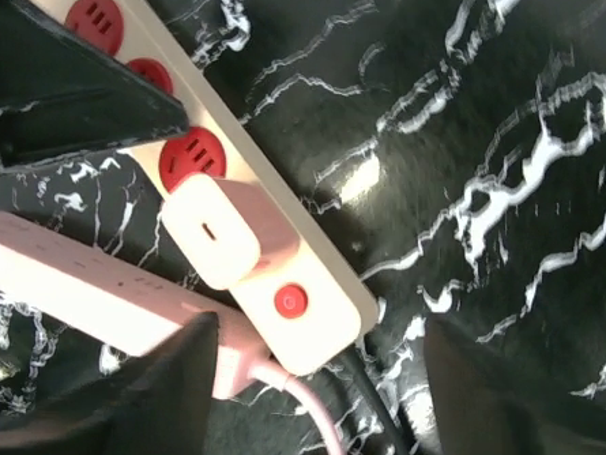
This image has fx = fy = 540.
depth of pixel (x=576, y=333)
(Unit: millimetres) around 223 millimetres
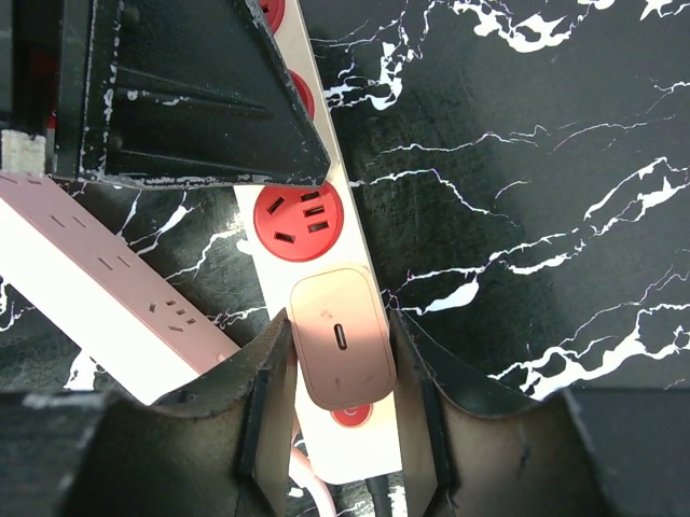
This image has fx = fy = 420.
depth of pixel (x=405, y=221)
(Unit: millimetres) around 197 millimetres
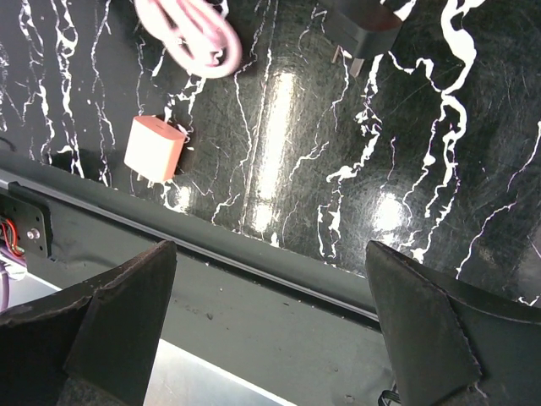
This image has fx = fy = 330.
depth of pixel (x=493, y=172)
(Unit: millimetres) around 209 millimetres
